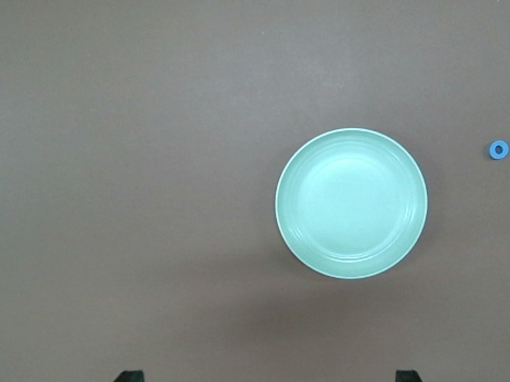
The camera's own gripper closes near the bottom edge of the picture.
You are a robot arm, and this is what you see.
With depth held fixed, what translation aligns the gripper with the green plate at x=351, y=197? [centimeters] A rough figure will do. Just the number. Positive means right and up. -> [8, 6]
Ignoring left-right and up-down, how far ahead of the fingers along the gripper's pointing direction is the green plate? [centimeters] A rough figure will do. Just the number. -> 41
